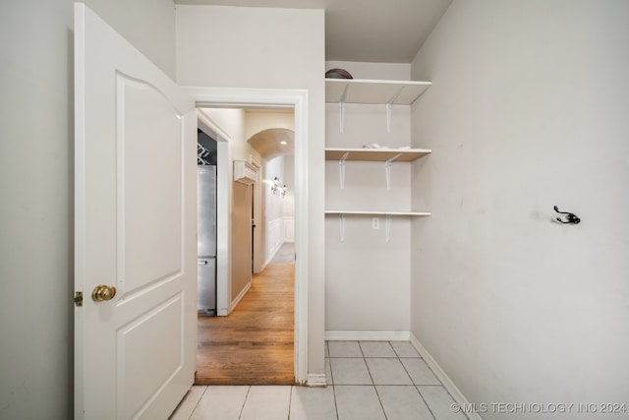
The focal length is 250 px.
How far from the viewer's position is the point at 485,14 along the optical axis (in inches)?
56.2

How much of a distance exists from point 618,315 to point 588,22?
3.42 ft

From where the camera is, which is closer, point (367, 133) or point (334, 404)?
point (334, 404)

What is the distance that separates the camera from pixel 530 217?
3.72 feet

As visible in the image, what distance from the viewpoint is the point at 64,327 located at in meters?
1.00

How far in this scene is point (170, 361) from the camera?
4.83 ft

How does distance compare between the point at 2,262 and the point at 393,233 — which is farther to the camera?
the point at 393,233

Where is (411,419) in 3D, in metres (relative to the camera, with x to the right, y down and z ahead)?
(0.58, 1.26, 1.50)

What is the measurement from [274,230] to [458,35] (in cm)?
612

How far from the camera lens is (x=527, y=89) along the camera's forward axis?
1148 millimetres

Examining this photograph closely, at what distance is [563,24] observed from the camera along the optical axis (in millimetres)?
995

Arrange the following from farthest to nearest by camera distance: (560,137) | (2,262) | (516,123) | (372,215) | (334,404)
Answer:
1. (372,215)
2. (334,404)
3. (516,123)
4. (560,137)
5. (2,262)

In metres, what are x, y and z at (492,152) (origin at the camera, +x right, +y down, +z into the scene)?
(0.98, -0.31, 1.37)

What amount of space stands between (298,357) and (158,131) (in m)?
1.71

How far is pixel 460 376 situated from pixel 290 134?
3671 millimetres

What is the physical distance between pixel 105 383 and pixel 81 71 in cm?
125

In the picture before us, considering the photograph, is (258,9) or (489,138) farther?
(258,9)

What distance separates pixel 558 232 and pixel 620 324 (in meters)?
0.34

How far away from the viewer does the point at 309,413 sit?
1.53 m

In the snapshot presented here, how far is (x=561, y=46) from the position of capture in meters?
1.00

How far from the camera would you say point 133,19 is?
1345mm

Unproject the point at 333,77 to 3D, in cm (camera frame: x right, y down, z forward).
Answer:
(16, -109, 205)

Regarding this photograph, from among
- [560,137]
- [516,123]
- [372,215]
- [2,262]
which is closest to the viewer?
[2,262]
